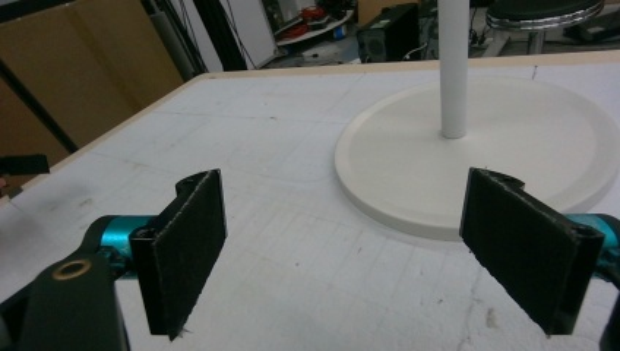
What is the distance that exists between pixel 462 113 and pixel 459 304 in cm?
14.7

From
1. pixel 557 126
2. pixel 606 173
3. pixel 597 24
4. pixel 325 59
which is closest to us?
pixel 606 173

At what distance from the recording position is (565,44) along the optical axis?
4.621 feet

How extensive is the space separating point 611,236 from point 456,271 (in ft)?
0.411

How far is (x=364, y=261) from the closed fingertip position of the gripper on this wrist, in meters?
0.111

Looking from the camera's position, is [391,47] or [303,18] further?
[303,18]

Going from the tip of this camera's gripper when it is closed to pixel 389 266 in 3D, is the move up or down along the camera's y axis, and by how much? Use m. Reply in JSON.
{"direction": "down", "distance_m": 0.049}

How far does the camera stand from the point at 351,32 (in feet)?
7.804

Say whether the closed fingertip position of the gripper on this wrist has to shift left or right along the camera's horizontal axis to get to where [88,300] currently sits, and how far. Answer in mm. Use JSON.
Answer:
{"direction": "left", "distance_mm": 45}

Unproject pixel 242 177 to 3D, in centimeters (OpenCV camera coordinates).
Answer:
(-6.8, 0.1, 32.5)

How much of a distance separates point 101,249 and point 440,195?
200mm

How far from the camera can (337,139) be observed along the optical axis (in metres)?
0.327

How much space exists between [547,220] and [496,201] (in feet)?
0.056

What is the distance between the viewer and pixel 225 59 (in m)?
1.388

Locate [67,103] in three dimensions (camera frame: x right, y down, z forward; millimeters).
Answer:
(-1169, -355, 1528)

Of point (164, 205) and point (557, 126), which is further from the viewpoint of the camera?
point (164, 205)

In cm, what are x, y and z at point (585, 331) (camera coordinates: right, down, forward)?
(12.8, 7.2, 14.6)

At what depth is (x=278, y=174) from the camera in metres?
0.311

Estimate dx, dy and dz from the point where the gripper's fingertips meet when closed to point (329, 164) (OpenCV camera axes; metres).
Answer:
(0.011, -0.019, 0.186)

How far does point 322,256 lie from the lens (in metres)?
0.221

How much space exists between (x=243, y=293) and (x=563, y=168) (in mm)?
226

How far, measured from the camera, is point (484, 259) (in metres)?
0.090

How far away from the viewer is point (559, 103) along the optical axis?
25.7 cm

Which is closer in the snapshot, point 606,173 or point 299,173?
point 606,173

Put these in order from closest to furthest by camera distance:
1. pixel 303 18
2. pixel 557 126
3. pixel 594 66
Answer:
pixel 557 126
pixel 594 66
pixel 303 18

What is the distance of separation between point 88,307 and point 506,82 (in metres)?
0.356

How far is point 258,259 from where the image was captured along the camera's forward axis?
0.236 m
